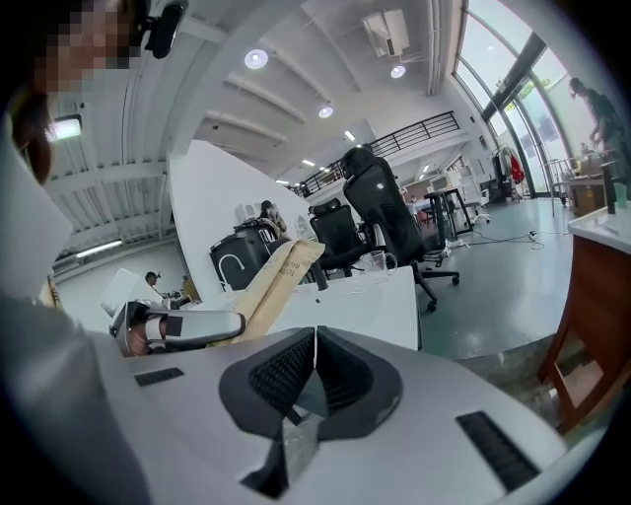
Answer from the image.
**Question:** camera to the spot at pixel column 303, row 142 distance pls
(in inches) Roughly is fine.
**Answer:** Maybe 216 in.

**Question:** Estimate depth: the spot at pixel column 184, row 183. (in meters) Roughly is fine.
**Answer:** Somewhere near 1.56 m.

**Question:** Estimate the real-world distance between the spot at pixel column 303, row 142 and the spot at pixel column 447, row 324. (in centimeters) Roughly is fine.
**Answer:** 719 cm

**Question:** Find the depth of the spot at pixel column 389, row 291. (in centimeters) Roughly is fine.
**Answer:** I'd say 38 cm.

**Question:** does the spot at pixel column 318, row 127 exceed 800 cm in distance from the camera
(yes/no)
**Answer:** no

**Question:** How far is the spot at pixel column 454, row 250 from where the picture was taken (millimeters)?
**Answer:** Approximately 1515 mm.

